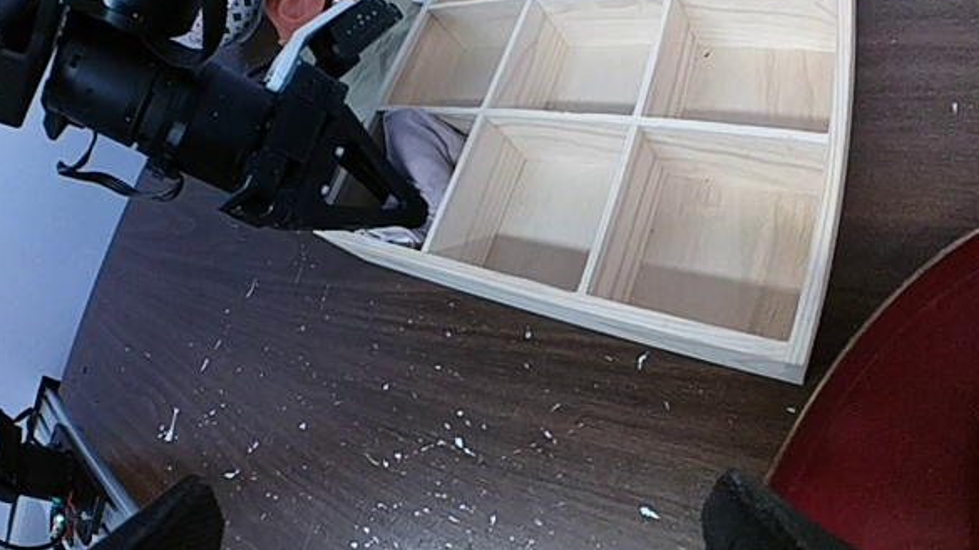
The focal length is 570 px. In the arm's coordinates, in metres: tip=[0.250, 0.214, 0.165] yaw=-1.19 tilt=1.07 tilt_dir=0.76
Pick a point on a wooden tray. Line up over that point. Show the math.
Wooden tray: pixel (635, 39)
Where the gripper would land: (672, 504)
Gap right in the picture ≈ 0.028 m (measured in the arm's xy plane; from this camera angle, the point appears left of the landing spot)
Gap up in the picture ≈ 0.242 m
Picture right, in the arm's axes = (cos(yaw), sin(yaw)) = (cos(-1.19), sin(-1.19)) = (0.372, -0.928)
Picture up, in the arm's axes = (-sin(yaw), cos(yaw)) = (0.928, 0.372)
Move = gap right · picture right + gap up · picture up = 0.028 · (0.372, -0.928) + 0.242 · (0.928, 0.372) = (0.235, 0.064) m
New position = tip + move = (0.250, 0.214) + (0.235, 0.064) = (0.485, 0.278) m
Length of the move = √(0.235² + 0.064²) = 0.244 m
Lined up before the move (within 0.02 m)? 0.244 ≥ 0.02, so no
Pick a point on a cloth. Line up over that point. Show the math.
Cloth: pixel (422, 144)
Where the gripper would land: (672, 504)
Gap right in the picture ≈ -0.095 m
Gap up in the picture ≈ 0.195 m
Picture right, in the arm's axes = (cos(yaw), sin(yaw)) = (cos(-1.19), sin(-1.19)) = (0.372, -0.928)
Picture up, in the arm's axes = (-sin(yaw), cos(yaw)) = (0.928, 0.372)
Move = gap right · picture right + gap up · picture up = -0.095 · (0.372, -0.928) + 0.195 · (0.928, 0.372) = (0.146, 0.161) m
New position = tip + move = (0.250, 0.214) + (0.146, 0.161) = (0.396, 0.375) m
Length of the move = √(0.146² + 0.161²) = 0.217 m
Lined up before the move (within 0.02 m)? 0.217 ≥ 0.02, so no
